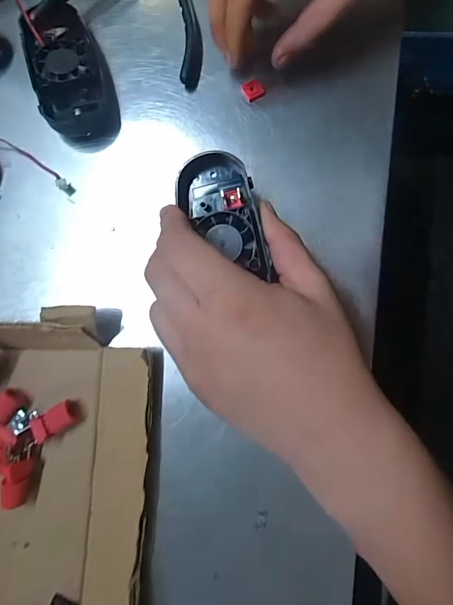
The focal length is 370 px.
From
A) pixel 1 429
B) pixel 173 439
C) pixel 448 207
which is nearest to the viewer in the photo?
pixel 1 429

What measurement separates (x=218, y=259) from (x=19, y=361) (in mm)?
160

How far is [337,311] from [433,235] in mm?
434

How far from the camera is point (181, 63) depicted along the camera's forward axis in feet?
0.819

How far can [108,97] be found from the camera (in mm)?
253

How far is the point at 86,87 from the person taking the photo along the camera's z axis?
247 millimetres

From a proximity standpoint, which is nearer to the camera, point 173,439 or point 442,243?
point 442,243

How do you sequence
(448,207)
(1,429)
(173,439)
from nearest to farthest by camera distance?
(1,429), (448,207), (173,439)

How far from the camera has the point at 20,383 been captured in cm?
25.5

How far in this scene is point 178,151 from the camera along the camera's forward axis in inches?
10.48

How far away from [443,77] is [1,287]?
1.048m

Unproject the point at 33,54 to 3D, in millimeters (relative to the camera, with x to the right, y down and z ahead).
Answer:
(-142, -186, 244)

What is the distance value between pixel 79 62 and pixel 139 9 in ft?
0.237

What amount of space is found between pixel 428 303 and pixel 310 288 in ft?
1.259

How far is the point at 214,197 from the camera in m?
0.226

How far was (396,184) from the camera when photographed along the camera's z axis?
544 mm

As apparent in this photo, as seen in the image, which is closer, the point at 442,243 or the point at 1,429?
the point at 1,429

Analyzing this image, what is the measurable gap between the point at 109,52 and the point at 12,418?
0.866 ft

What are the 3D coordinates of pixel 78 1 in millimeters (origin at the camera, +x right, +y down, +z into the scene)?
(-121, -249, 259)

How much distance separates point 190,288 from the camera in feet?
0.595

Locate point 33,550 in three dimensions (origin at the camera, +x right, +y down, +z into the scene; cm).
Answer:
(-10.8, 13.2, 25.5)

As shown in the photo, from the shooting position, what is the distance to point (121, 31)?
10.25 inches

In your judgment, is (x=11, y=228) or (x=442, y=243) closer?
(x=11, y=228)
